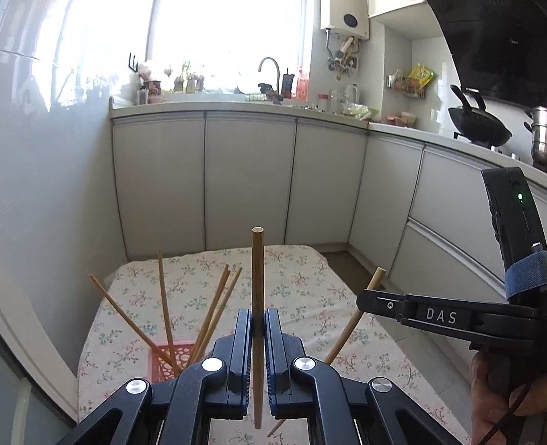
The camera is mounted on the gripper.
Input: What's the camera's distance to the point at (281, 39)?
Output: Close to 57.1 inches.
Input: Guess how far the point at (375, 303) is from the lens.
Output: The camera is 6.9 inches from the point at (375, 303).
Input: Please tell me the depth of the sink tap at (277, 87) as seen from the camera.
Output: Roughly 53.7 inches.
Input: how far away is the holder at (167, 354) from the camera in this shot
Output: I'd estimate 11.2 inches.
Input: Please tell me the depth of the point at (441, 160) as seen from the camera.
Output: The point at (441, 160) sits about 30.5 inches away.
